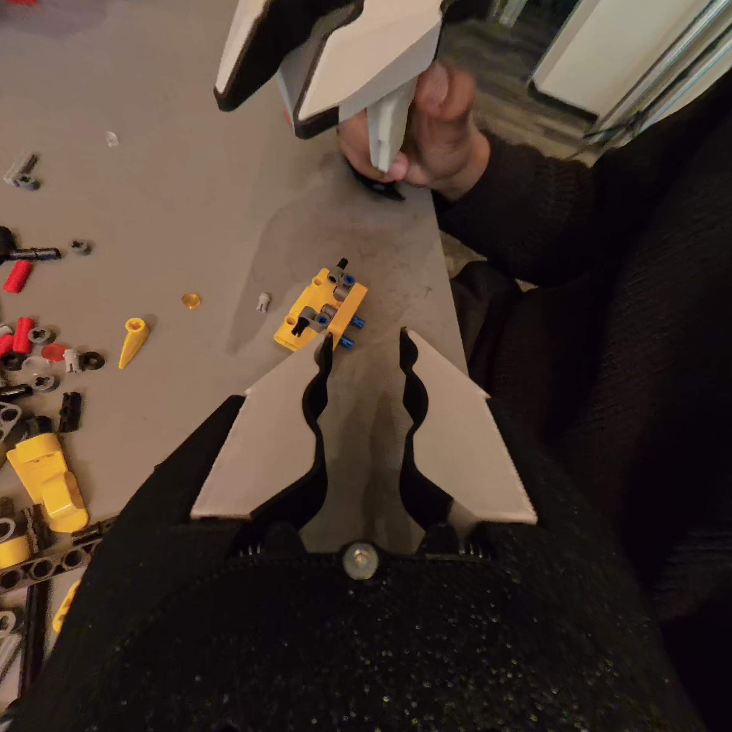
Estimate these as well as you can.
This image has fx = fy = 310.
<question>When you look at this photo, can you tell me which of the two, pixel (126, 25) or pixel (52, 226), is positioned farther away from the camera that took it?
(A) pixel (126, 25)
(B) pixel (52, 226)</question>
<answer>A</answer>
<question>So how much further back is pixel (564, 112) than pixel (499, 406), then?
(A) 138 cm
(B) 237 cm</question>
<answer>B</answer>
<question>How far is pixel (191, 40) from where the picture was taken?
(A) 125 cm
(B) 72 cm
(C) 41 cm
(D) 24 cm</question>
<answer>D</answer>
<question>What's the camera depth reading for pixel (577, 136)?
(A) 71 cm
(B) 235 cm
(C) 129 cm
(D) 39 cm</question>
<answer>B</answer>
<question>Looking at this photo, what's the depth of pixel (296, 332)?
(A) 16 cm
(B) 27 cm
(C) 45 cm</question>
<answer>A</answer>
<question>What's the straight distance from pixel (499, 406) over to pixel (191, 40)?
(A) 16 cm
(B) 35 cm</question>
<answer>B</answer>
